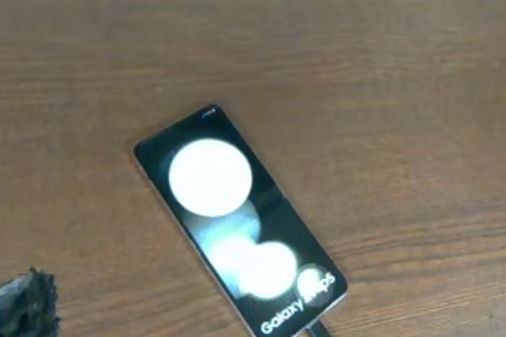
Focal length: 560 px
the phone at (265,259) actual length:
16.6 cm
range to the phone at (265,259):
37.1 cm
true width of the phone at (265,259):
6.8 cm
